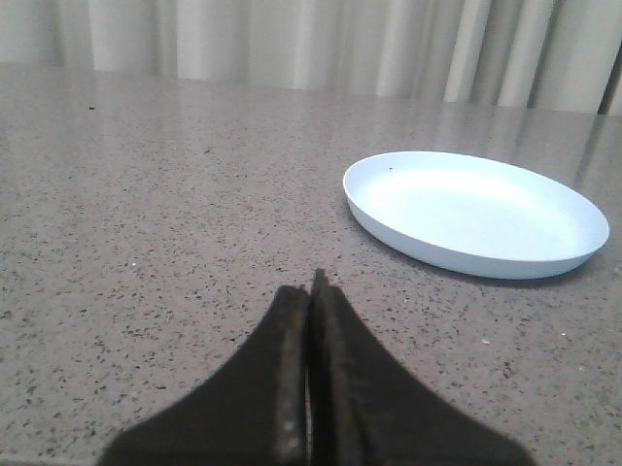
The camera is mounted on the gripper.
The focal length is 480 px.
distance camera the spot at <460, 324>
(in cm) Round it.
25cm
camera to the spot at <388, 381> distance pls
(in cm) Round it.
8cm
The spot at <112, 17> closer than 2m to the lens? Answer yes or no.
Yes
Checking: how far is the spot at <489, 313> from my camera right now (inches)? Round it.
10in
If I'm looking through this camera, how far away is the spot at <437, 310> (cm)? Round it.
26cm
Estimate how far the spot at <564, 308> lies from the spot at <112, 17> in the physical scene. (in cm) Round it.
69cm
